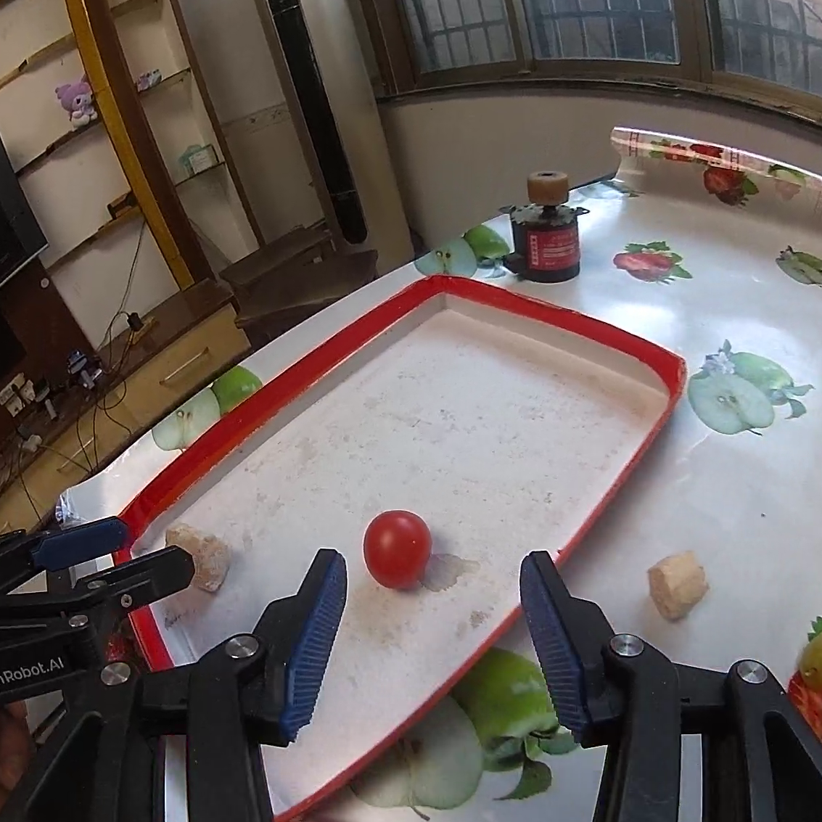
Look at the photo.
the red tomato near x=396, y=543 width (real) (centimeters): 2.9
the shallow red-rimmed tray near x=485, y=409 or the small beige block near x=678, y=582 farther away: shallow red-rimmed tray
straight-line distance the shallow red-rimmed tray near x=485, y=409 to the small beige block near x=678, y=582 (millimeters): 148
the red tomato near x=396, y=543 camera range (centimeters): 18.5
